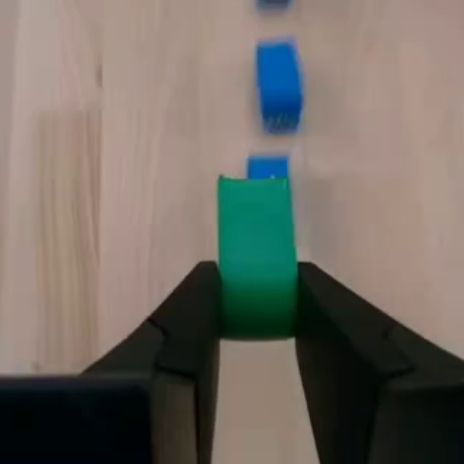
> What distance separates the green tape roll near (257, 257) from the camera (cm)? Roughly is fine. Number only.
10
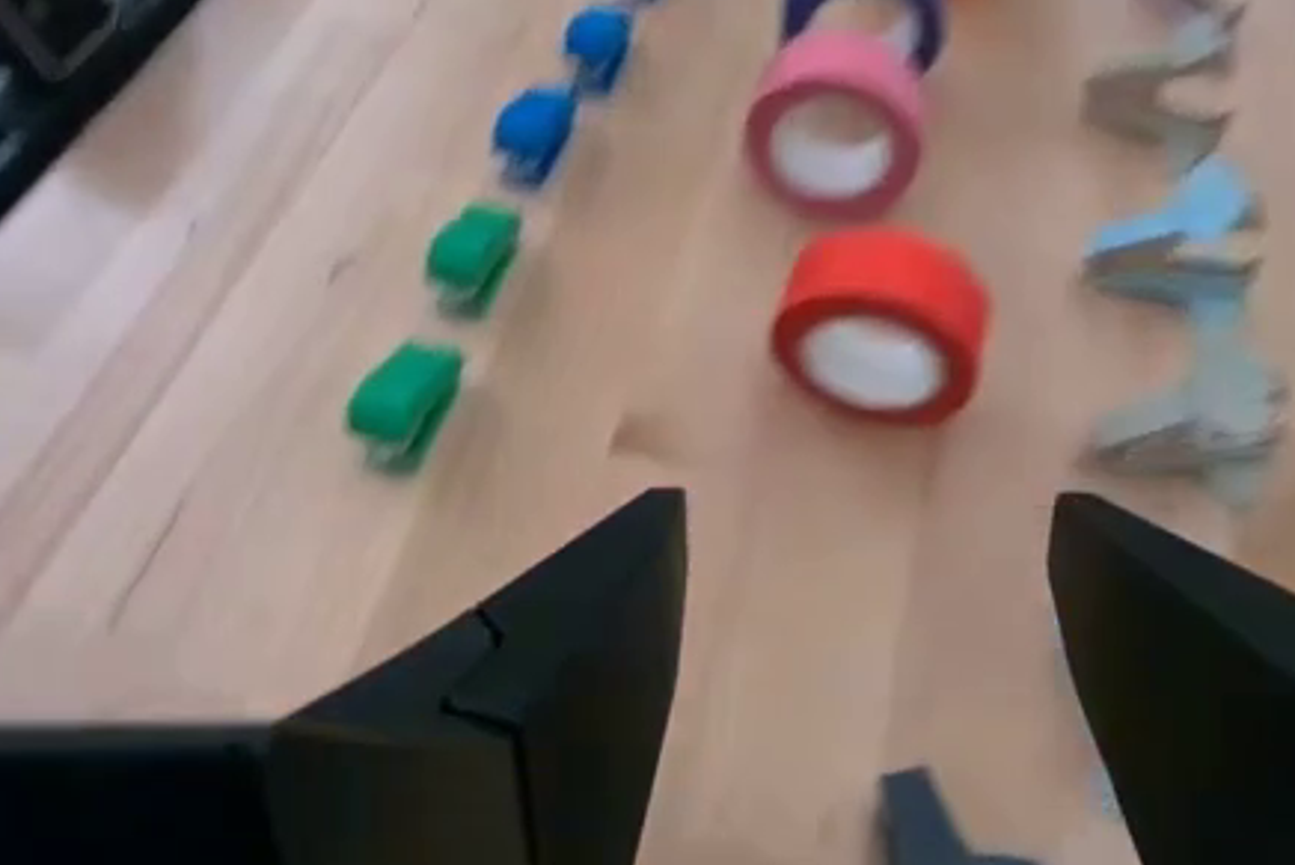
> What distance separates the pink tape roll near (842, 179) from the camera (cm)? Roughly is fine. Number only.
34
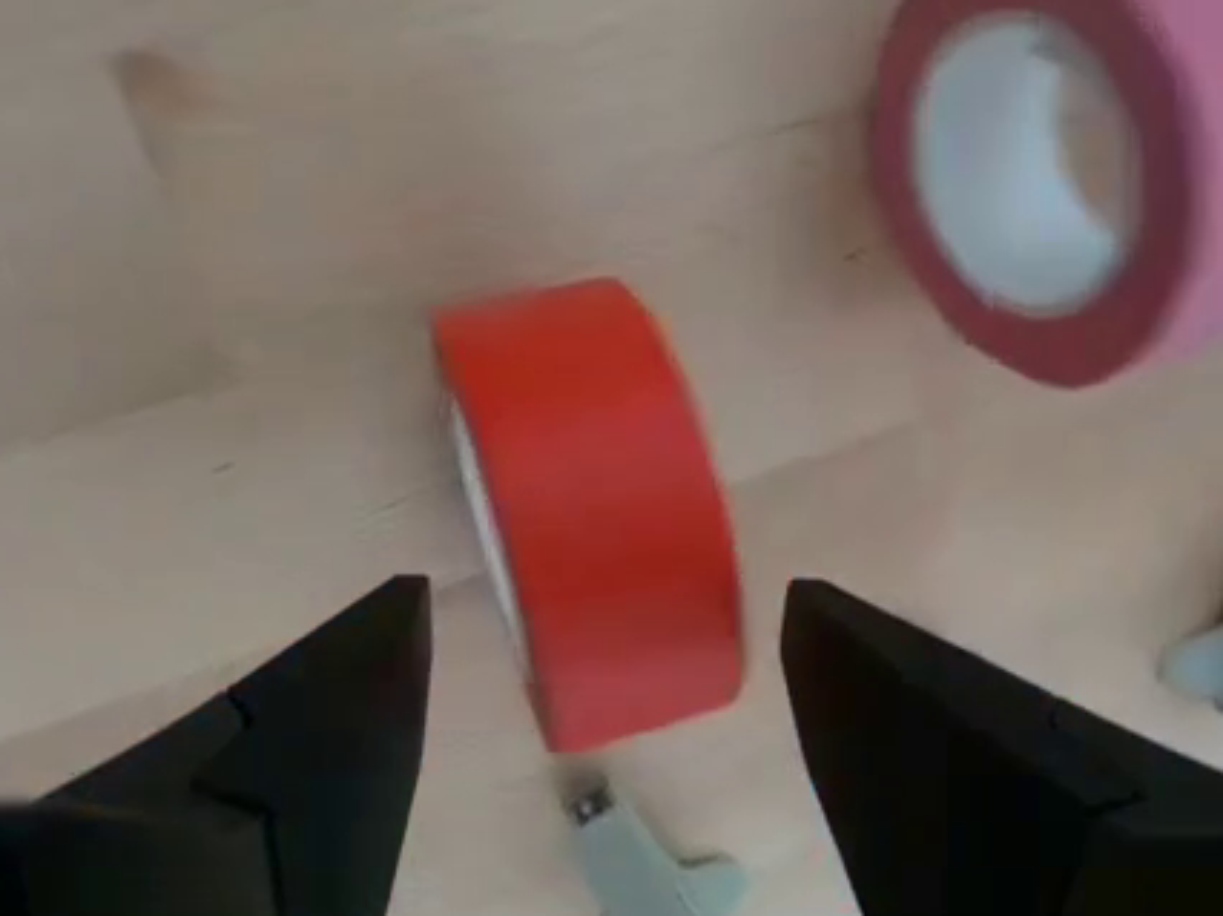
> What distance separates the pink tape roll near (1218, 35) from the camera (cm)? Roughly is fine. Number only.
10
